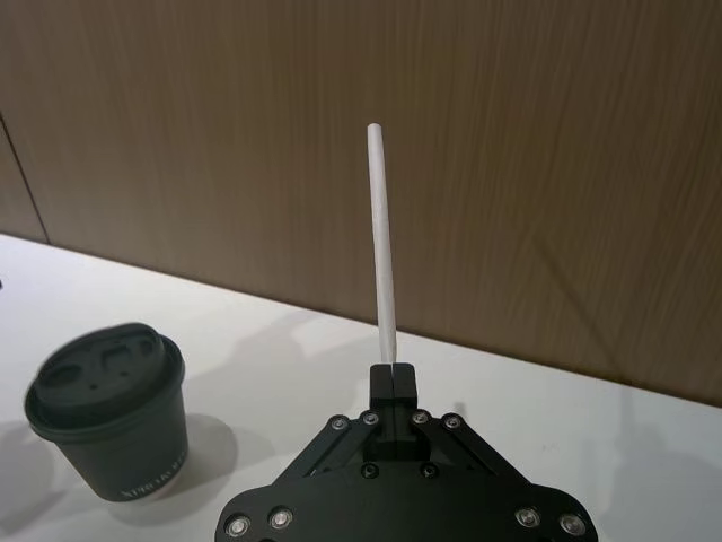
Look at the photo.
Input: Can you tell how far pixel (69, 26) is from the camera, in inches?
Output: 17.4 in.
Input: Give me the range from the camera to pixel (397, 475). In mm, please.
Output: Somewhere near 110 mm.
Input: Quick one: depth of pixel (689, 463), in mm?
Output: 336 mm or so.
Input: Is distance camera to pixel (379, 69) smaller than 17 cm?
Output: no
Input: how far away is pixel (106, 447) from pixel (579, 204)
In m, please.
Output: I'd say 0.363 m.
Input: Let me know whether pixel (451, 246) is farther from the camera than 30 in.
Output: no
